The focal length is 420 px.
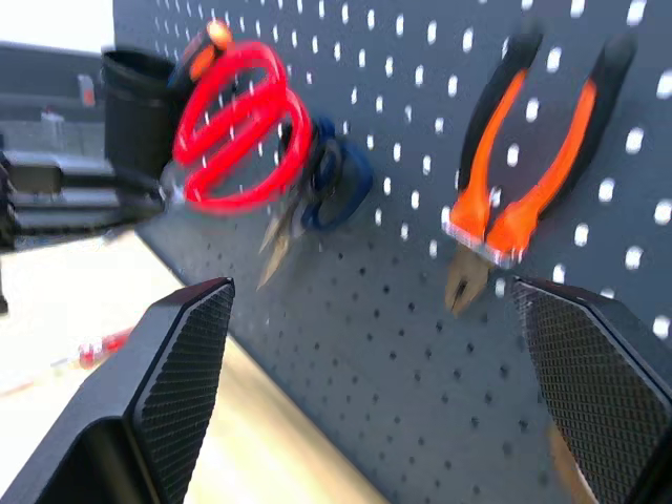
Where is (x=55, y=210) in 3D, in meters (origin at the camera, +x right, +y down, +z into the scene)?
(-0.131, -0.020, 0.195)

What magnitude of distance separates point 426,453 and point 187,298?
0.28m

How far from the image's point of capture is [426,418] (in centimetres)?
29.7

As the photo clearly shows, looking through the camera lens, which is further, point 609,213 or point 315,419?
point 315,419

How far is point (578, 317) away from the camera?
0.08 m

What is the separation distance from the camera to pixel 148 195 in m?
0.23

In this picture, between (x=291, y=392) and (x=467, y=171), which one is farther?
(x=291, y=392)

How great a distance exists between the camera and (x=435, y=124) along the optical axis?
235 millimetres

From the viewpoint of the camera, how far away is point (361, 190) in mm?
261

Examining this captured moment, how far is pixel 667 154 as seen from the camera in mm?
167

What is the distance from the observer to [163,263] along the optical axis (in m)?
0.58

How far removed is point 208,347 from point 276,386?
0.37m

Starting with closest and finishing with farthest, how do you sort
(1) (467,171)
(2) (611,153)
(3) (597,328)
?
(3) (597,328)
(2) (611,153)
(1) (467,171)

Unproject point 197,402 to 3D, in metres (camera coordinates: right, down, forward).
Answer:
(-0.025, 0.029, 0.079)

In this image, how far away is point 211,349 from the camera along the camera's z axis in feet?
0.29

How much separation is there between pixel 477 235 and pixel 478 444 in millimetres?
149

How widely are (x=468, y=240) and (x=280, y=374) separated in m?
0.28

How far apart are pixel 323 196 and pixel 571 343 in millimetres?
210

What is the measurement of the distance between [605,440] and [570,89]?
16.9 cm

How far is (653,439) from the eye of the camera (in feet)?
0.20

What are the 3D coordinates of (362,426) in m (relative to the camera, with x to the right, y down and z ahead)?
(0.027, 0.149, 0.352)

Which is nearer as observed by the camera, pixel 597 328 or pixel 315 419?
pixel 597 328

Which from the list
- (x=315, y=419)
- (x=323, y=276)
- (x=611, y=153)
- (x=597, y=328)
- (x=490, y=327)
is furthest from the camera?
(x=315, y=419)
